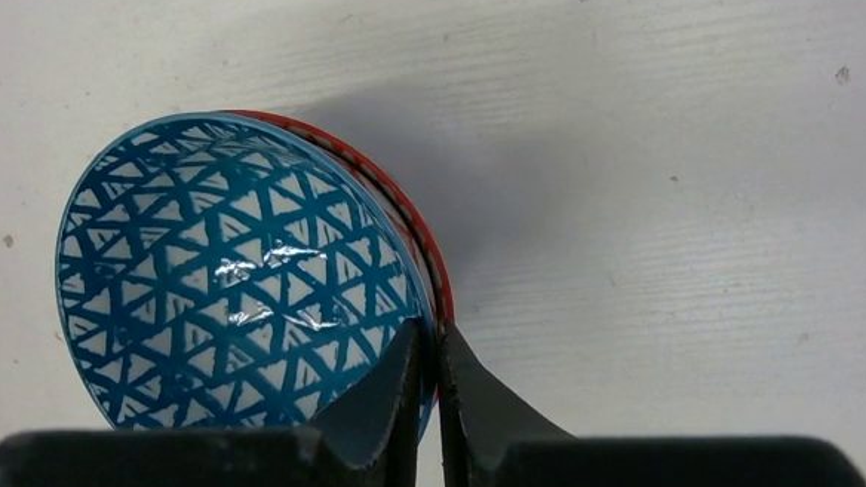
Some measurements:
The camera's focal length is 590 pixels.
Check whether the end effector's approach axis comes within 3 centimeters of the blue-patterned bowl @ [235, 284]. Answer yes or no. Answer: no
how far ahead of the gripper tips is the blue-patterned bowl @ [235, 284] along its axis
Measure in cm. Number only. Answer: 3.5
